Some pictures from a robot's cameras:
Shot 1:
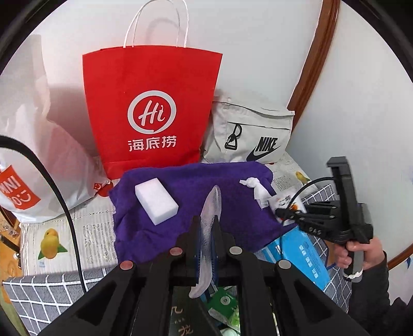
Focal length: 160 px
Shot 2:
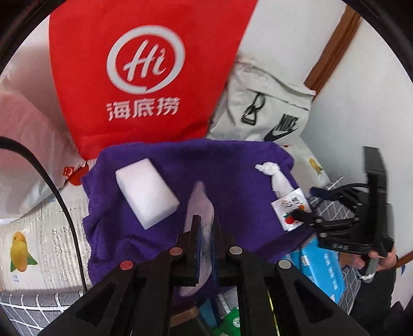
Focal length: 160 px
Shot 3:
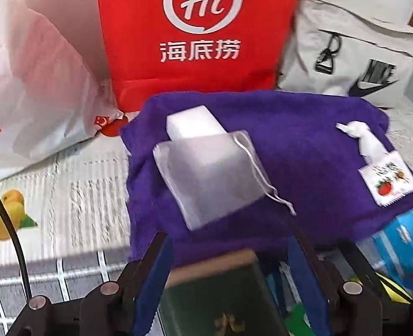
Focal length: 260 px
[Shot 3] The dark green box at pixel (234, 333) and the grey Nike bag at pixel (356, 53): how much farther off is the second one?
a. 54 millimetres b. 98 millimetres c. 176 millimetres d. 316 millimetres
c
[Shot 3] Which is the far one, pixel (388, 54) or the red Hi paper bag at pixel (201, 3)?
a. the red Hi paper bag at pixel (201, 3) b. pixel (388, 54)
b
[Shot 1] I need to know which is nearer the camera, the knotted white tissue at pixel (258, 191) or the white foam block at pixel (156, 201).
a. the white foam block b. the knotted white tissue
a
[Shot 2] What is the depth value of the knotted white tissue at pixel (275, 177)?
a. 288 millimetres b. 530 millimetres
a
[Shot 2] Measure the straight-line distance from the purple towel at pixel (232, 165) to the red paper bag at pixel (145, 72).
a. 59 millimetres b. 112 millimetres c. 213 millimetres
c
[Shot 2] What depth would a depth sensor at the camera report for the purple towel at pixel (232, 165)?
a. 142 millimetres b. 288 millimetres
b
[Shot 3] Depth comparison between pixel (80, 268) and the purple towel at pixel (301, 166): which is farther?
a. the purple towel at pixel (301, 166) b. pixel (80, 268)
a
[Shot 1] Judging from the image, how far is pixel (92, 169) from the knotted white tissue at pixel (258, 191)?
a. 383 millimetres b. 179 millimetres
a
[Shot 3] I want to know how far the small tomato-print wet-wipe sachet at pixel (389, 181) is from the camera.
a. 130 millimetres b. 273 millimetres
b
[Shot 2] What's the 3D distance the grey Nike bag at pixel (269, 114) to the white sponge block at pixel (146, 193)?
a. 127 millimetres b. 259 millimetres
b
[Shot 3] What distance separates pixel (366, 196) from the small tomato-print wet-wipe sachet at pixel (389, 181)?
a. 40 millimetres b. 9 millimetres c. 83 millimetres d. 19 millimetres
a
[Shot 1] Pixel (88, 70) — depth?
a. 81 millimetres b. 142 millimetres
b
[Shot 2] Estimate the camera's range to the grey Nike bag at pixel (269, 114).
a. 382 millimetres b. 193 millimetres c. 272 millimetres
c
